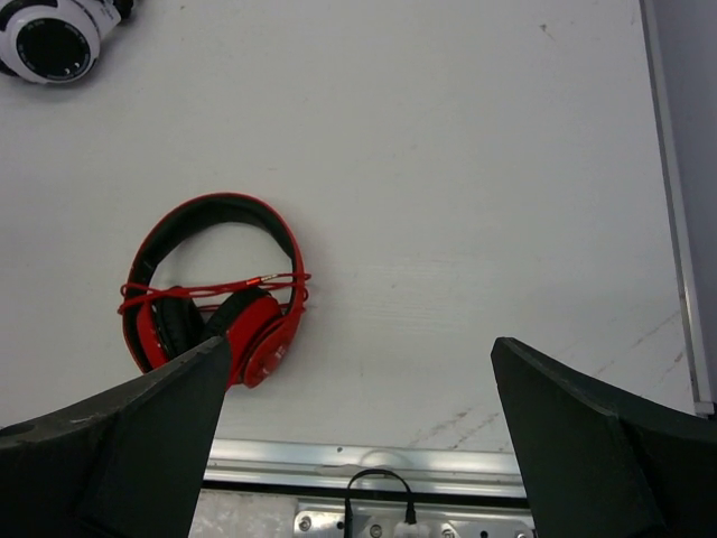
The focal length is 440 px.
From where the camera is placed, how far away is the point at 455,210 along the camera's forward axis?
1.436 ft

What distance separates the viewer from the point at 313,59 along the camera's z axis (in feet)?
1.621

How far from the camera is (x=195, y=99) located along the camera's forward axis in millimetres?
494

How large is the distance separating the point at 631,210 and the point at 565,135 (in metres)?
0.099

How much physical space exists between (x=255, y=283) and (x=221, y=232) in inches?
4.79

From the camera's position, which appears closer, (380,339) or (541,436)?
(541,436)

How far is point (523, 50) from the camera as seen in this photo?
47.6 centimetres

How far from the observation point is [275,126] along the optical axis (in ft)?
1.566

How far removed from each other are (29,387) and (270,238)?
0.910ft

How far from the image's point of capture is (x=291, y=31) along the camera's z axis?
1.659 ft

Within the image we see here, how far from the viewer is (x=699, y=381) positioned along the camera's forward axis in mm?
385

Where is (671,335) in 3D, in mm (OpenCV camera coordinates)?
(278, 57, 393)

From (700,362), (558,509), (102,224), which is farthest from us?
(102,224)

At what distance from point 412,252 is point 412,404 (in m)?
0.142

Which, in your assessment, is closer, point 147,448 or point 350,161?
point 147,448

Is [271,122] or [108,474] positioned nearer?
[108,474]

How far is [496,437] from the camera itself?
1.256 ft

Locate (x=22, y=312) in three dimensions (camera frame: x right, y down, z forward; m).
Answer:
(-0.351, 0.041, 0.448)

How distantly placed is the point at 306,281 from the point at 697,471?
0.386m

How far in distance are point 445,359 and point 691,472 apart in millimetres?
348

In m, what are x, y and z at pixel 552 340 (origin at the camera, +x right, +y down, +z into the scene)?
(0.172, 0.062, 0.400)

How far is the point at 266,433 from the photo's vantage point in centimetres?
40.1

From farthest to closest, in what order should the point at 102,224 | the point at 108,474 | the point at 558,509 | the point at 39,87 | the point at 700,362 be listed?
the point at 39,87 → the point at 102,224 → the point at 700,362 → the point at 558,509 → the point at 108,474
